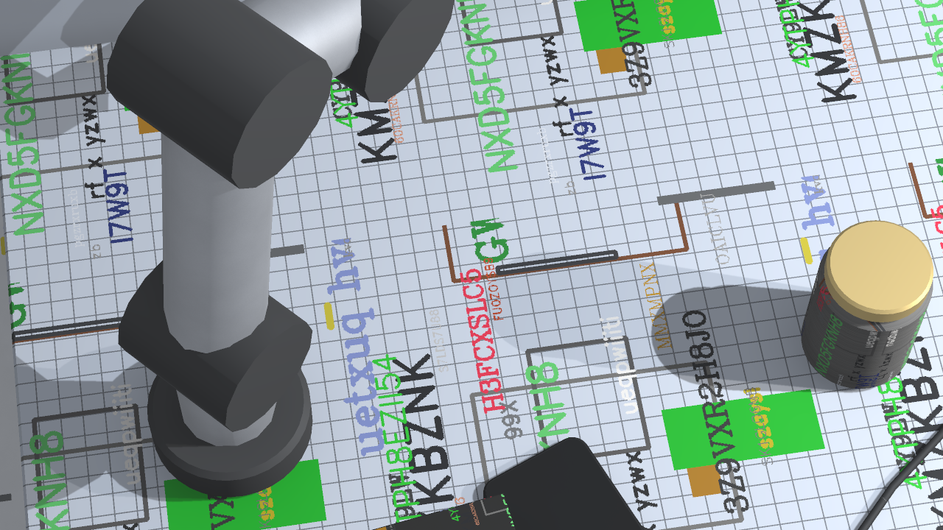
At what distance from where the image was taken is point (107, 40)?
5.611ft

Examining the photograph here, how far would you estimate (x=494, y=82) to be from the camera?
1.699 meters

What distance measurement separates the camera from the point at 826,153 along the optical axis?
1.673 meters

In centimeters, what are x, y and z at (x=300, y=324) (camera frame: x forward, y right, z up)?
(143.6, -10.3, -3.6)

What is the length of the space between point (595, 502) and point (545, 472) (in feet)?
0.125

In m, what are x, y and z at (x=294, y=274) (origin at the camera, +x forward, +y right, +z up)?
(1.625, -0.120, -0.006)

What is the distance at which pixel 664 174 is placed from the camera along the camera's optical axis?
1665mm

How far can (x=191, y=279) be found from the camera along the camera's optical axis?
4.453 ft

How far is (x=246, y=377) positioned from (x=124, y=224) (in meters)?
0.270

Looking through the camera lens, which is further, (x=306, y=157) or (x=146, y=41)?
(x=306, y=157)

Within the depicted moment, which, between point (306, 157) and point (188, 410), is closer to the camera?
point (188, 410)

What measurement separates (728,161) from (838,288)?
198 mm

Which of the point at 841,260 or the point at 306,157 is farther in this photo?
the point at 306,157

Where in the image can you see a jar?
(867, 304)

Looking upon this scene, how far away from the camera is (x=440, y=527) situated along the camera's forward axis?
1460mm

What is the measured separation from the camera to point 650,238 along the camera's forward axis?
1.640 m

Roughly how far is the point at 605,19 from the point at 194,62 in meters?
0.567

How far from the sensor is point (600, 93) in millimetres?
1696
